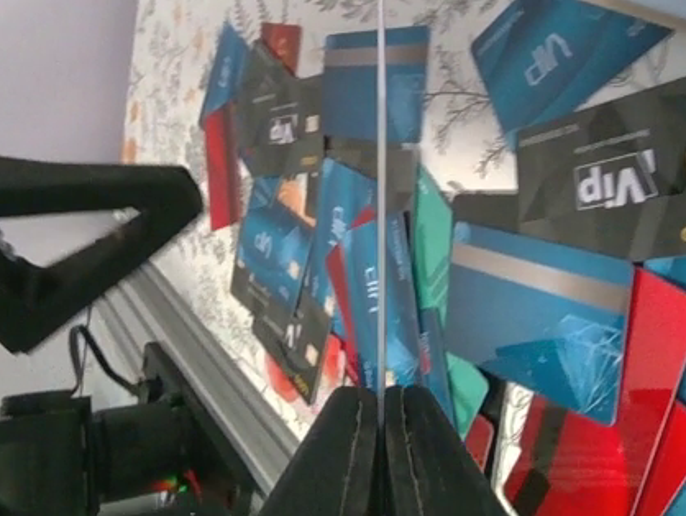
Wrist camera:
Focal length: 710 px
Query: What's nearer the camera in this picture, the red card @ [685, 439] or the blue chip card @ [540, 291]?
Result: red card
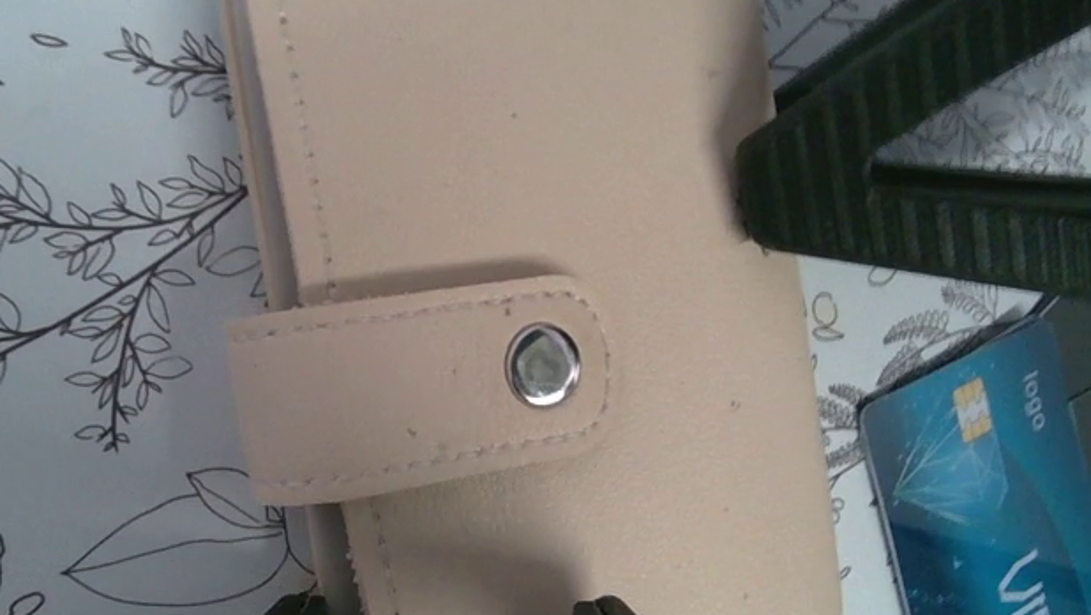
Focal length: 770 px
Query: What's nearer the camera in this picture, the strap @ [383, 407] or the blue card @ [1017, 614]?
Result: strap
